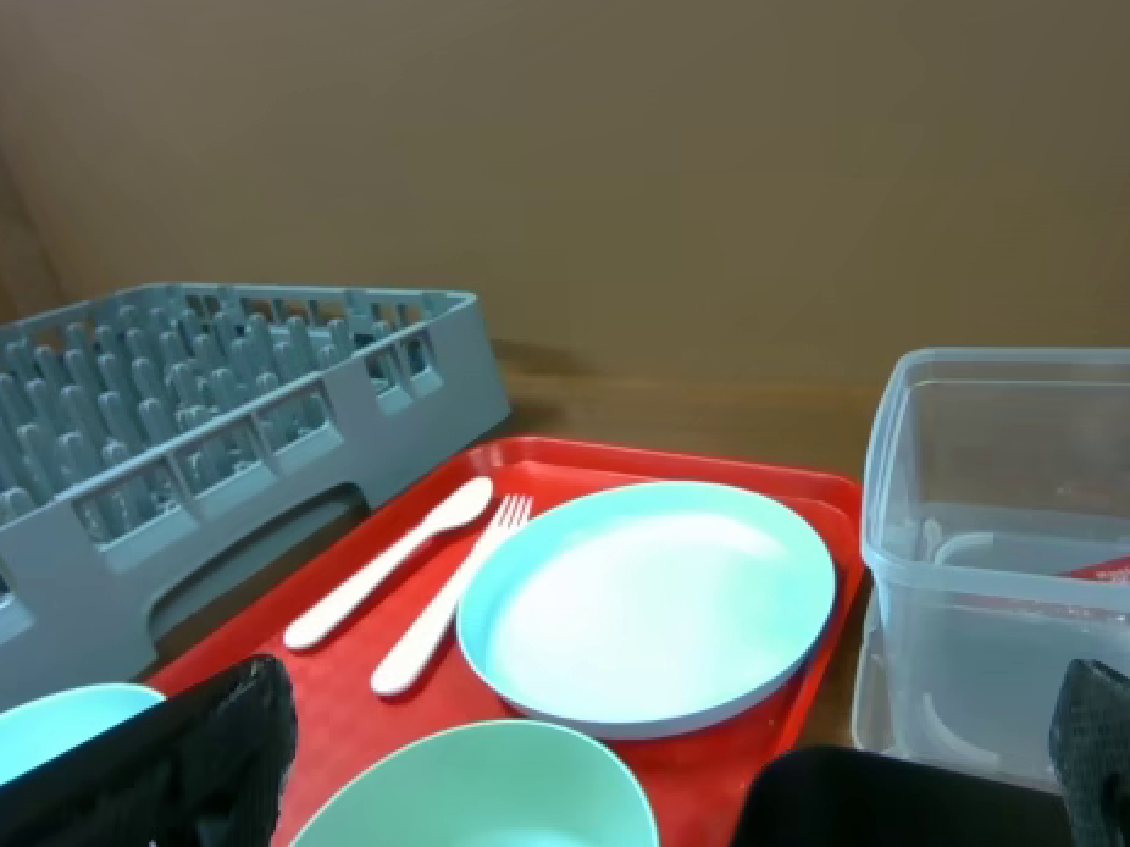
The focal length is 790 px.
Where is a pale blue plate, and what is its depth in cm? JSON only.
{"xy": [645, 611], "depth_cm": 39.4}
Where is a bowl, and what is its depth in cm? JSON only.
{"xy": [499, 784], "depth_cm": 27.8}
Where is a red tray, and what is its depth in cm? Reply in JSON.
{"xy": [694, 770], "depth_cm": 30.7}
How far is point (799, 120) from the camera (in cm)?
54.8
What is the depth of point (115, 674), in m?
0.397
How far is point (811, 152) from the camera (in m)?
0.554
